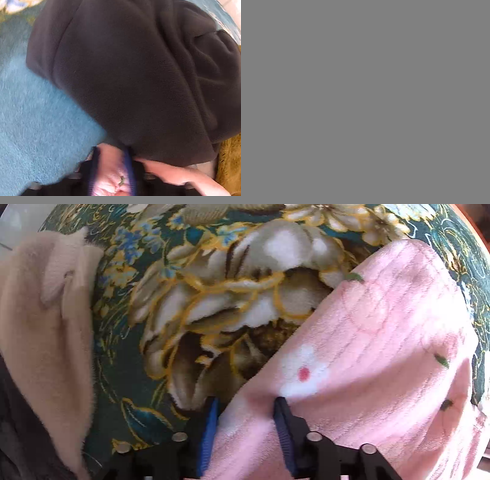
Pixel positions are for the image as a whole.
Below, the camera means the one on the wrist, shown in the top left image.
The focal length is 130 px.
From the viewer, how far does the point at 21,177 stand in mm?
87

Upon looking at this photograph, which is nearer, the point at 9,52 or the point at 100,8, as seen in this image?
the point at 100,8

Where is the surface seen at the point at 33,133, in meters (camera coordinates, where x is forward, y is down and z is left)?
(0.105, 0.032, 0.083)

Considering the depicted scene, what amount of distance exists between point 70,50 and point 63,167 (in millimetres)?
104

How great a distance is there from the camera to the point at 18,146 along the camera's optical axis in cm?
9.6

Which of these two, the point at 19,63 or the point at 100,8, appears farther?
the point at 19,63

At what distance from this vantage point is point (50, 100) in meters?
0.12

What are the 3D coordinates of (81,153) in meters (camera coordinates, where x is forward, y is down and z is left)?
(0.115, 0.052, 0.037)

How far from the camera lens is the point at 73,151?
0.370ft

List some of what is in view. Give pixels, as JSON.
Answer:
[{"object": "dark grey fleece", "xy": [140, 60]}]

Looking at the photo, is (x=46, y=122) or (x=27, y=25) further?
(x=27, y=25)

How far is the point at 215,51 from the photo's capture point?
117 mm

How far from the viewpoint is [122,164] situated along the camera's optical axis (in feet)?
0.30

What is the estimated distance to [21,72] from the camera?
0.12 metres

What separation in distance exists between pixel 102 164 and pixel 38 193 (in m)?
0.05

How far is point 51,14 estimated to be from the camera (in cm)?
9.0

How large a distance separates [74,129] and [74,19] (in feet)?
0.32

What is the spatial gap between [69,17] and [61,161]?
129 mm
